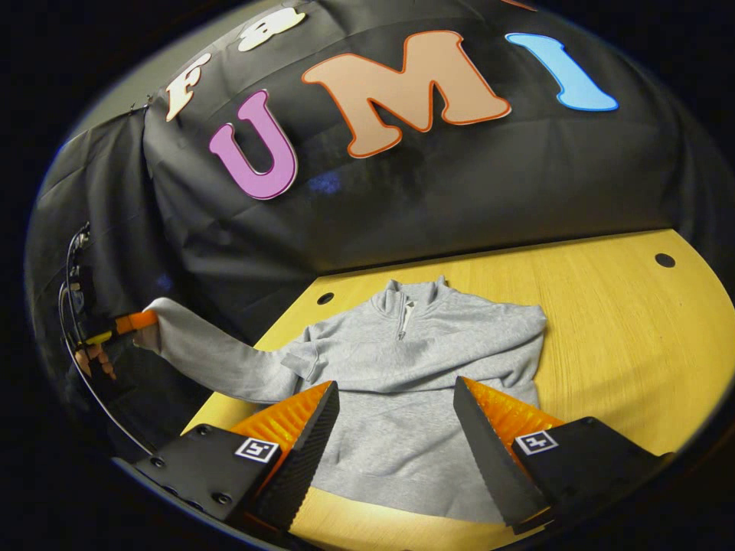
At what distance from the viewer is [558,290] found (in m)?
0.339

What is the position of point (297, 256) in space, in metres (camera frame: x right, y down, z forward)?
(-0.221, -0.067, 0.751)

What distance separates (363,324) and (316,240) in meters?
0.322

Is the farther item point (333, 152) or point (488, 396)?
point (333, 152)

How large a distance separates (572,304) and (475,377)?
0.739 feet

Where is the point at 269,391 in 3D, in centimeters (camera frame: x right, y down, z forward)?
(-17.8, 22.6, 36.3)

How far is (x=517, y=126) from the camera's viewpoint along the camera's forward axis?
0.344 metres

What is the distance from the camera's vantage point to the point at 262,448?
0.207ft

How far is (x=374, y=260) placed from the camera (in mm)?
687

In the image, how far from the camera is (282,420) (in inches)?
3.73

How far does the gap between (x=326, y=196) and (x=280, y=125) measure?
0.255m

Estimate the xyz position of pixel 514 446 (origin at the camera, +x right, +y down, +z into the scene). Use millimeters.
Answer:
(54, 74, 58)

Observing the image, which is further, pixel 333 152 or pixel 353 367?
pixel 333 152

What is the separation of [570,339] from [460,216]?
385 mm

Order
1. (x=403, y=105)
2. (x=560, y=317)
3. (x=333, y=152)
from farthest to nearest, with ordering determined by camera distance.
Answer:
(x=333, y=152) > (x=403, y=105) > (x=560, y=317)

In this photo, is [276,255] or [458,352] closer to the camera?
[458,352]

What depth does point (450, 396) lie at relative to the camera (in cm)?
27.0

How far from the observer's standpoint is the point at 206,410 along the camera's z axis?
41.2 centimetres

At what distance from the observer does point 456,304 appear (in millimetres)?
426

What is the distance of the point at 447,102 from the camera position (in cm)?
36.7

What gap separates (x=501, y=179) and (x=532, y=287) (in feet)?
0.878

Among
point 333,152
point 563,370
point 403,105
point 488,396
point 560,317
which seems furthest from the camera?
point 333,152

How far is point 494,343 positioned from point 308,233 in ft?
1.894
